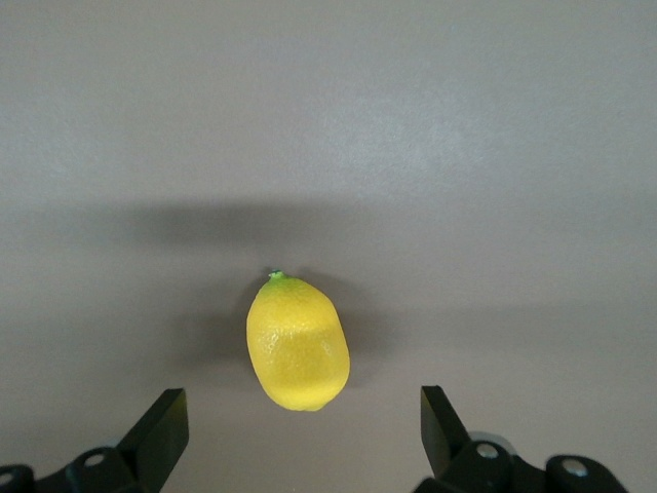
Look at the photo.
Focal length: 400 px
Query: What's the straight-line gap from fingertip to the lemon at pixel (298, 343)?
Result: Around 2.6 in to the lemon at pixel (298, 343).
